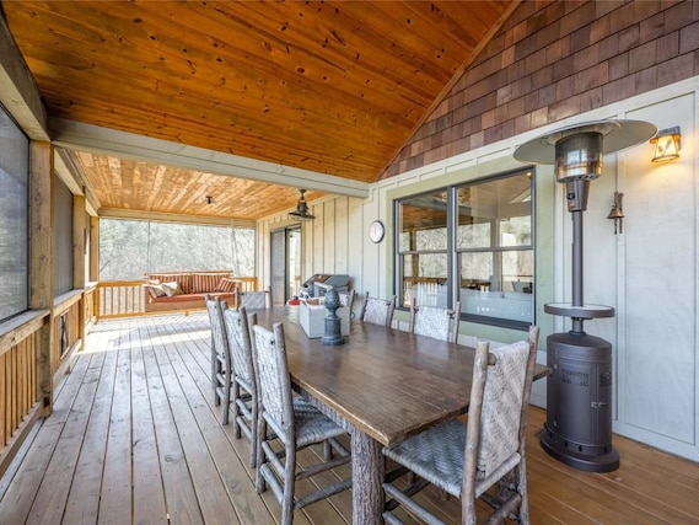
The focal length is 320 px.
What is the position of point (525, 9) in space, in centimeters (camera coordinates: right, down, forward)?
(161, -231, 289)

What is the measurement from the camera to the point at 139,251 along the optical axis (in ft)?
27.8

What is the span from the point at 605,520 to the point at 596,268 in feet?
5.45

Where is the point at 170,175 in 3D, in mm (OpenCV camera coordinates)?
(-2732, -1341, 5110)

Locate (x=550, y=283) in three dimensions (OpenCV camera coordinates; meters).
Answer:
(1.72, 0.18, 2.68)

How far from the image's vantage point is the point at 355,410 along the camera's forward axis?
3.98ft

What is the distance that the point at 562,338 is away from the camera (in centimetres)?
212

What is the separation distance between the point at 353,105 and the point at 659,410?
367cm

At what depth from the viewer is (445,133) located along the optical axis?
3.63 m

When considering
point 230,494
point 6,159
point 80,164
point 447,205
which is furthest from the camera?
point 80,164

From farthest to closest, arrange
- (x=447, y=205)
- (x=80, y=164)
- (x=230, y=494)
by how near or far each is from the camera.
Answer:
(x=80, y=164), (x=447, y=205), (x=230, y=494)

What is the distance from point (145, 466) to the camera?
211 cm

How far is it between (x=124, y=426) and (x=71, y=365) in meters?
2.22

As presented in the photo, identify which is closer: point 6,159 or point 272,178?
point 6,159

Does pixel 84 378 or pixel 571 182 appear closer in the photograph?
pixel 571 182

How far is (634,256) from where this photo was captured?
2245 mm

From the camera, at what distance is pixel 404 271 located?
4.41 metres

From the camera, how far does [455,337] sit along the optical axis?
93.6 inches

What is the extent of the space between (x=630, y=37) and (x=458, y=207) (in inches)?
72.4

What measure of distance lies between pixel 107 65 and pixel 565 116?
3.64 metres

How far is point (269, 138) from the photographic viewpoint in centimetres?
361

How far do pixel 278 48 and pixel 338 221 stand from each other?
3.23m
